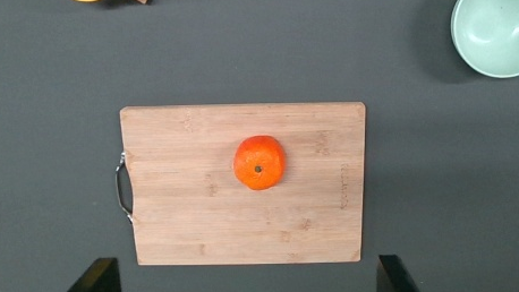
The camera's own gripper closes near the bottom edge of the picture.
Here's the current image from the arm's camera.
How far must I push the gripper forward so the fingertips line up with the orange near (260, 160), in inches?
15.2 in along the approach axis.
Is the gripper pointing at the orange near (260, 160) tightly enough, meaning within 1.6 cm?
no
